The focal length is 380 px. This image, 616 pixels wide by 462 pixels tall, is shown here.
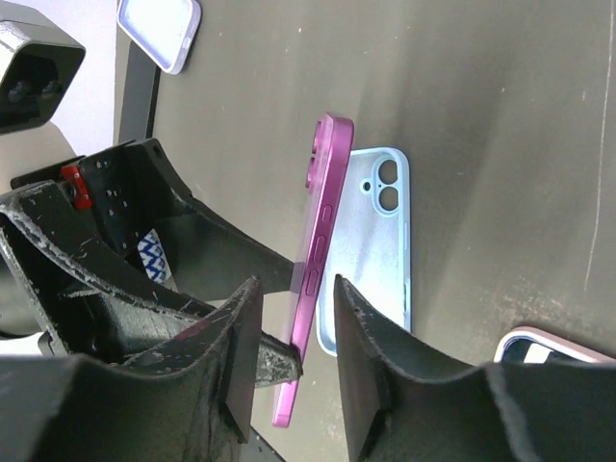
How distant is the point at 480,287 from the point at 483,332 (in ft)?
0.089

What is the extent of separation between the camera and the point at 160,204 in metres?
0.210

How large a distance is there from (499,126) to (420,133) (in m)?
0.046

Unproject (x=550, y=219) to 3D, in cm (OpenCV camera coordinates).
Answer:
(12.5, -0.7, 19.3)

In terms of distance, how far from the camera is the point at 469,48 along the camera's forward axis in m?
0.210

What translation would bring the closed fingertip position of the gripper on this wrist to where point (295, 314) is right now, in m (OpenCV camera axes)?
(-0.001, 0.013, 0.006)

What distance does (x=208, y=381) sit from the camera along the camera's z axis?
0.057 meters

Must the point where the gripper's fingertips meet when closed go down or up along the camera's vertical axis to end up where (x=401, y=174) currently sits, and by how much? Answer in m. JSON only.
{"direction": "up", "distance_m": 0.058}

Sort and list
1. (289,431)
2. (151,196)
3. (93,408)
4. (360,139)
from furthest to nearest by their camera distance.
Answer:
(289,431)
(360,139)
(151,196)
(93,408)

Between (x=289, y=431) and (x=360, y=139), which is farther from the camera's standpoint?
(x=289, y=431)

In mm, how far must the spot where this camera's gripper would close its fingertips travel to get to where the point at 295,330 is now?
22

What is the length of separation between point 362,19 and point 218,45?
6.58 inches

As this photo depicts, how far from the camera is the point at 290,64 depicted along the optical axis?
0.985 feet

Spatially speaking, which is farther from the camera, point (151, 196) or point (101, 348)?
point (151, 196)

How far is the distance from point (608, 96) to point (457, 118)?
0.228ft

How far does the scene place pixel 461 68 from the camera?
214mm

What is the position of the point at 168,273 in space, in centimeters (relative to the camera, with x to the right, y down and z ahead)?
(-8.3, 2.4, 22.5)

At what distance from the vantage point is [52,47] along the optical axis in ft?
0.465

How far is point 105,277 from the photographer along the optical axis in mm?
129

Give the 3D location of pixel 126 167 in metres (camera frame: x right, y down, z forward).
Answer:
(-0.096, -0.035, 0.199)

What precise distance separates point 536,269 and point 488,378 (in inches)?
7.77

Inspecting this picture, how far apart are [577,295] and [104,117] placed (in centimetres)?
61.4

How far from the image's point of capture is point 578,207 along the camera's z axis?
0.604 feet

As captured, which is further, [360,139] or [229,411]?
[360,139]

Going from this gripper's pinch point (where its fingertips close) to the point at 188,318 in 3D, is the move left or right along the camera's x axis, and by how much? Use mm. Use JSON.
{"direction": "left", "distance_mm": 41}

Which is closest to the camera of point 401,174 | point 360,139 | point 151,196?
point 151,196

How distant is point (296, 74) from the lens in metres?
0.297
